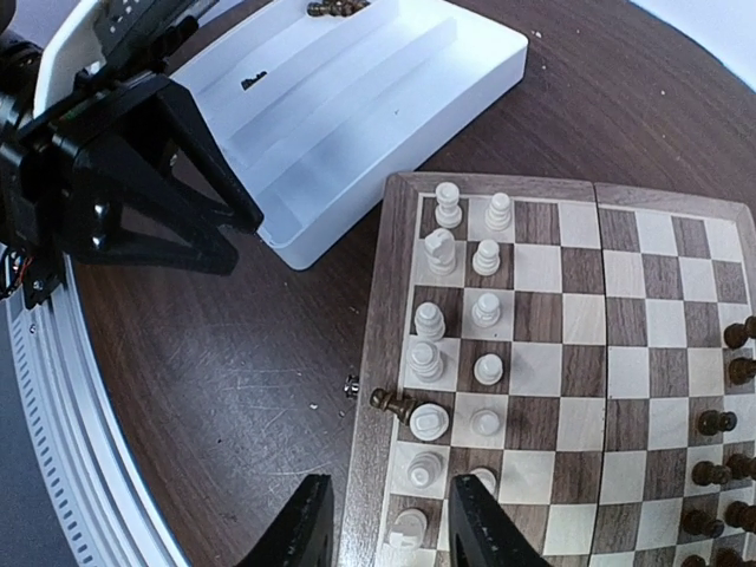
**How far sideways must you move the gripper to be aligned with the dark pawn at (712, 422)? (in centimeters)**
18.9 cm to the right.

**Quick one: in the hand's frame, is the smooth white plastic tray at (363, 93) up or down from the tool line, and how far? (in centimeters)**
10.5 cm up.

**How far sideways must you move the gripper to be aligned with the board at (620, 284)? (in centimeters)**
14.3 cm to the right.

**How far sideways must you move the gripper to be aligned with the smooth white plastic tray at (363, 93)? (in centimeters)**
2.0 cm to the left.

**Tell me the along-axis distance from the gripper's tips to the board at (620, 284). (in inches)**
5.4 in.

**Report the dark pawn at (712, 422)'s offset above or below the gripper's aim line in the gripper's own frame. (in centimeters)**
5.6 cm down.

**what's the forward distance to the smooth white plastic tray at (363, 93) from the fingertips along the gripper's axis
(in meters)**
0.288 m.

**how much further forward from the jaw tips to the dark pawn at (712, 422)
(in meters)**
0.059 m.

